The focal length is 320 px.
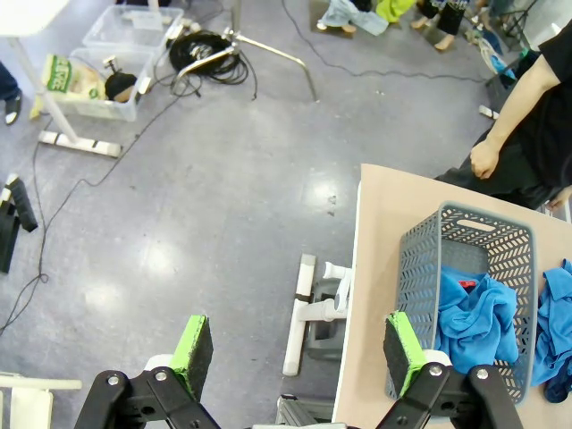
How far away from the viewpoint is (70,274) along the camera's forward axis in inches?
46.28

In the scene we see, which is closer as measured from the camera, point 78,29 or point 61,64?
point 61,64

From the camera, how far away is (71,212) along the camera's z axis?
1.256 metres

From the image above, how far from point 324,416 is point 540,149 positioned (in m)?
1.083

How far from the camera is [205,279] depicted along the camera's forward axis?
4.188ft

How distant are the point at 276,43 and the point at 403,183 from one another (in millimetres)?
1543

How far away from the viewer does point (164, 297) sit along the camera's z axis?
1.227m

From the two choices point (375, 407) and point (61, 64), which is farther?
point (61, 64)

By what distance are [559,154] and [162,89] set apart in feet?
5.557

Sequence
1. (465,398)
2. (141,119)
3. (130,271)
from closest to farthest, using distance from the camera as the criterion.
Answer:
(465,398) → (130,271) → (141,119)

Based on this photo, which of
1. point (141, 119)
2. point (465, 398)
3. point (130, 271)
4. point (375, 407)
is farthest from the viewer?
point (141, 119)

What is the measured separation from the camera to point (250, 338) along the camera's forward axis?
4.047 ft

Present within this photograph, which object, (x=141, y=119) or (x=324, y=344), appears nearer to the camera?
(x=324, y=344)

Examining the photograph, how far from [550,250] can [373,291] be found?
19.77 inches

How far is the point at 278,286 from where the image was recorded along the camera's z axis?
1314mm

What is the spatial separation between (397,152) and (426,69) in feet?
2.612

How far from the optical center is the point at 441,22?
1.935 metres

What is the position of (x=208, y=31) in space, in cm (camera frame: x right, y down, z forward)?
(-45.2, -105.3, 163.7)

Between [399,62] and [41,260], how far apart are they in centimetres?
230.8

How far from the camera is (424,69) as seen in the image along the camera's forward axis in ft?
6.223

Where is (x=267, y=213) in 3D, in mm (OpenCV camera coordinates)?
(-84, -4, 1404)

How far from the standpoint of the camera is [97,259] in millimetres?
1220

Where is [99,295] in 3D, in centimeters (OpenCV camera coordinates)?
(-78.5, 34.1, 117.6)
